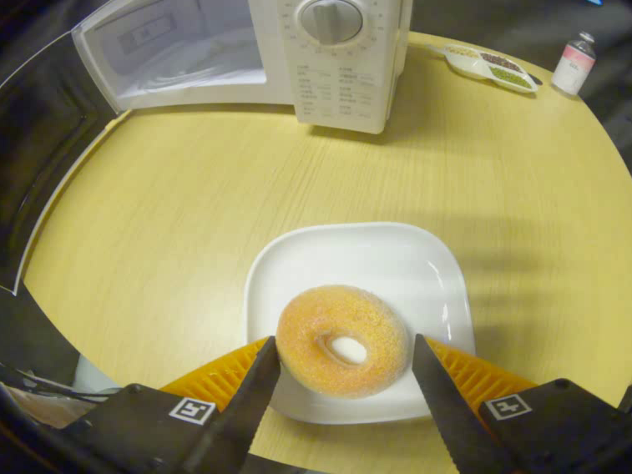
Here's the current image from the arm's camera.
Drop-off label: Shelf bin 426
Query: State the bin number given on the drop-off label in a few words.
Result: Shelf bin 426
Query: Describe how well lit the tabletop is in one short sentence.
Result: The tabletop is brightly lit, with a few soft shadows.
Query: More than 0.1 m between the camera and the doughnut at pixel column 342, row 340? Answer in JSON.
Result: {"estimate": true}
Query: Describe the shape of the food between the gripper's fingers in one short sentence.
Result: It is a round ring with a hole in the middle.
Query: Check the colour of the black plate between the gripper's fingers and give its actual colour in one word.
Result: White
